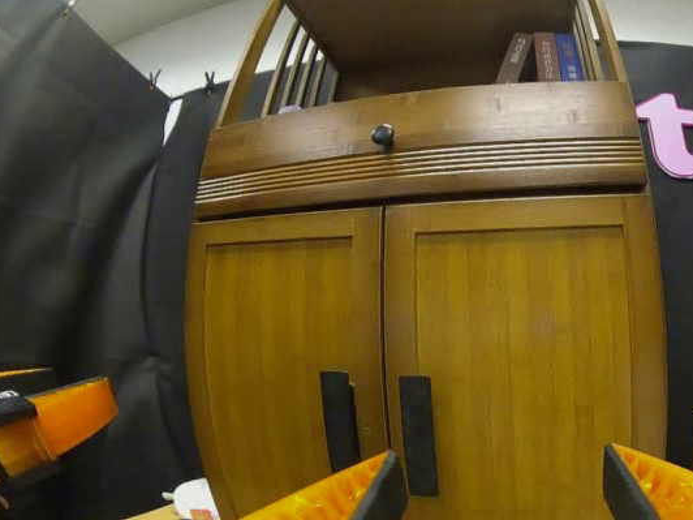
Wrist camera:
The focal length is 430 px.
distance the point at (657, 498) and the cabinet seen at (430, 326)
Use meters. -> Roughly 0.333 meters.
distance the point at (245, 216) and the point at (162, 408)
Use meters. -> Roughly 0.932 meters.
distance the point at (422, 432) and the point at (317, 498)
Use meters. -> Roughly 0.287 meters.
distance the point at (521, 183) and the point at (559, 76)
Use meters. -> Roughly 0.396 meters.
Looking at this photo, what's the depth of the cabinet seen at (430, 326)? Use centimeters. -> It's roughly 41.1 centimeters from the lens.
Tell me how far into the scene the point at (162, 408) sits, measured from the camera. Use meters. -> Somewhere near 1.127 meters.
